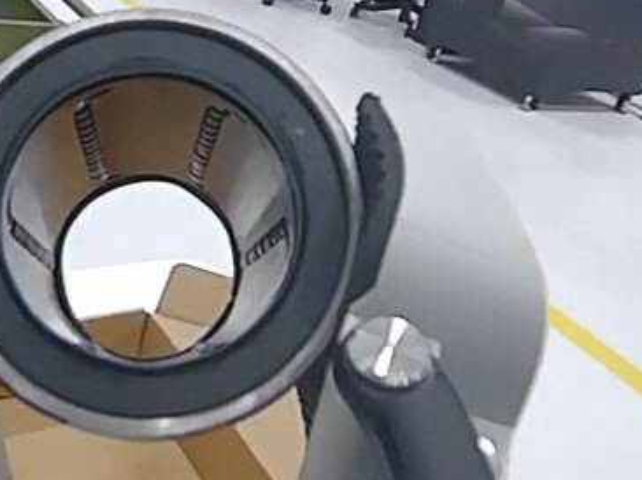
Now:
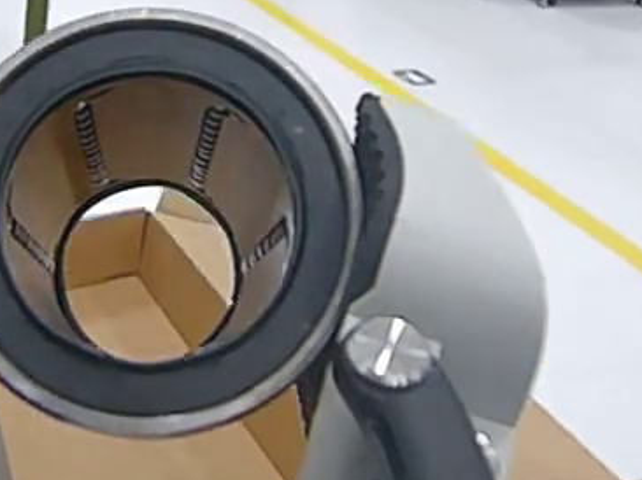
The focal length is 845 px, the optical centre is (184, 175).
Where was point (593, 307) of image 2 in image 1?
[572, 412]
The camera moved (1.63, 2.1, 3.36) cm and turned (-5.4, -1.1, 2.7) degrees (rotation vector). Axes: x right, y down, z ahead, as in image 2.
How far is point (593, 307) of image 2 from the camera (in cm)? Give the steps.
Match in image 1: (572, 412)
Lens distortion: too large to triangulate
Depth by eye ≈ 183.6 cm
